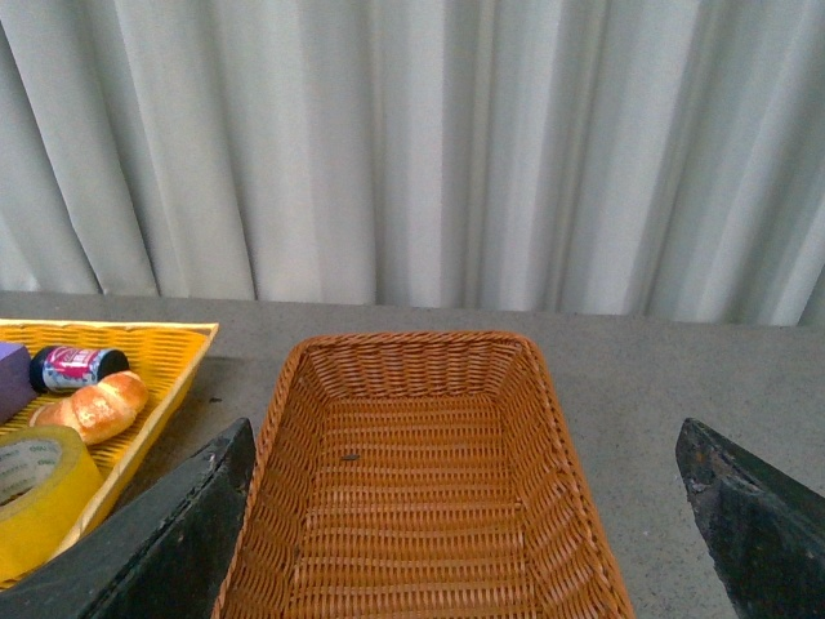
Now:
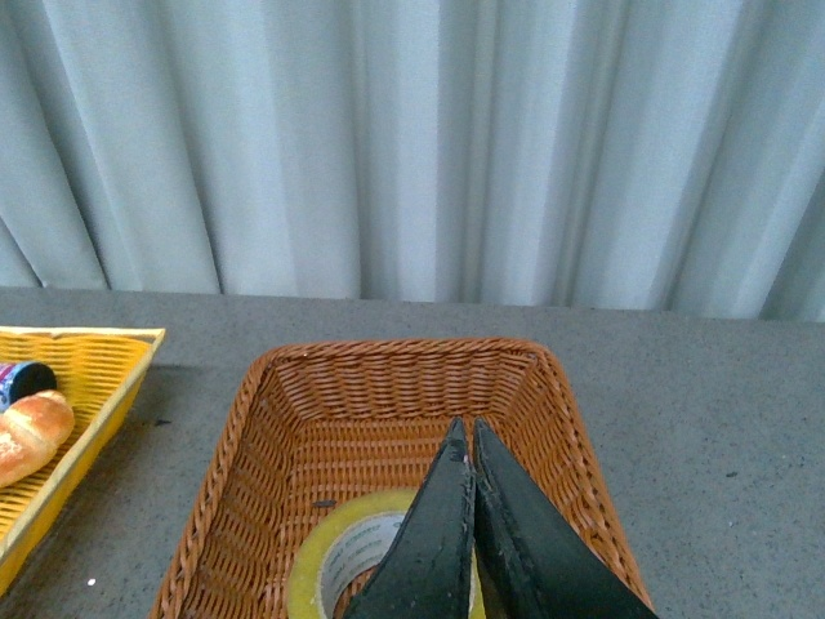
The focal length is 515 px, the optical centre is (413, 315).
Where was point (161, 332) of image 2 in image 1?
[215, 325]
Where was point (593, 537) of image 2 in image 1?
[558, 472]
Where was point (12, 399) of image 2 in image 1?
[99, 377]
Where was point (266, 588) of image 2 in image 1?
[306, 515]
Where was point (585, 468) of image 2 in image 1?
[556, 425]
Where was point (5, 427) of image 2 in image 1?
[100, 395]
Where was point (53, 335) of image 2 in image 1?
[127, 328]
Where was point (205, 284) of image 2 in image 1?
[242, 291]
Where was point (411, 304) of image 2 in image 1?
[420, 309]
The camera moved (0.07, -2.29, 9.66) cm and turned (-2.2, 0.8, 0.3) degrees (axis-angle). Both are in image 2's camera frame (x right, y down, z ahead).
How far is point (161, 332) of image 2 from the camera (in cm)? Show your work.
In image 1: (215, 325)
Lens distortion: small
With the camera's turn undone = (215, 325) rotated by (2.2, -0.8, -0.3) degrees = (207, 306)
Disparity in x = 207 - 161 = 46 px
Pixels from centre = 207 - 413 = -206 px
Depth = (focal length * move right - pixels from centre * move ahead) / disparity = (515 * 0.07 - (-206) * 9.66) / 46 = (36.05 - (-1989.96)) / 46 = 2026.01 / 46 = 44.0 cm
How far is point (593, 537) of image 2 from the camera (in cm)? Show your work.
In image 1: (558, 472)
Lens distortion: small
With the camera's turn undone = (558, 472) rotated by (2.2, -0.8, -0.3) degrees = (550, 449)
Disparity in y = 449 - 537 = -88 px
Pixels from centre = 449 - 315 = 134 px
Depth = (focal length * move down - pixels from centre * move ahead) / disparity = (515 * (-2.29) - 134 * 9.66) / (-88) = (-1179.35 - 1294.44) / (-88) = -2473.79 / (-88) = 28.1 cm
